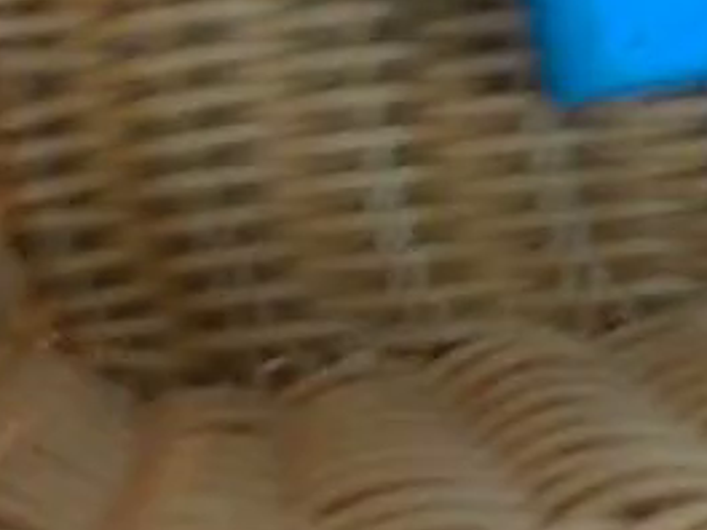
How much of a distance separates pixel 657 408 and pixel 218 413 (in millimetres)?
58

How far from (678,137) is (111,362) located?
0.276 ft

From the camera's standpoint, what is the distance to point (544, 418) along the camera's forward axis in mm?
210

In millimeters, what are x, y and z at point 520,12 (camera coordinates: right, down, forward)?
(23, -35, 226)

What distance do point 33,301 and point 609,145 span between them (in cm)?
8.2

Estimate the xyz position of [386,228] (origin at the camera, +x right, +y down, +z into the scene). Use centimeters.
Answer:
(0.5, -0.5, 22.6)

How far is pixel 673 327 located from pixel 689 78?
2.21 inches

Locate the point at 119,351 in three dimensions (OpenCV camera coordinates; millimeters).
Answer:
(-32, 12, 228)

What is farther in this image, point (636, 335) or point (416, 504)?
point (636, 335)

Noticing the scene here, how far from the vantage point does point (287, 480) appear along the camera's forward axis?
0.199 metres

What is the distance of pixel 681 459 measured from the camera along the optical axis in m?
0.193

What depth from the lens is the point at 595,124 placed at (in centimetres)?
22.5

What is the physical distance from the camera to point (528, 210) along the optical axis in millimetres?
225

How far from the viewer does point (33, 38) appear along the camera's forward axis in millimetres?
227

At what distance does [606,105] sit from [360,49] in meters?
0.035

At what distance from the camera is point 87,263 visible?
226 mm

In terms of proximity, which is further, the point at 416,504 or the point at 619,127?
the point at 619,127

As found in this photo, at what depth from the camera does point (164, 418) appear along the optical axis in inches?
8.73

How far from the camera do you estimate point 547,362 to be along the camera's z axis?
222 mm

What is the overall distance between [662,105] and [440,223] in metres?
0.035
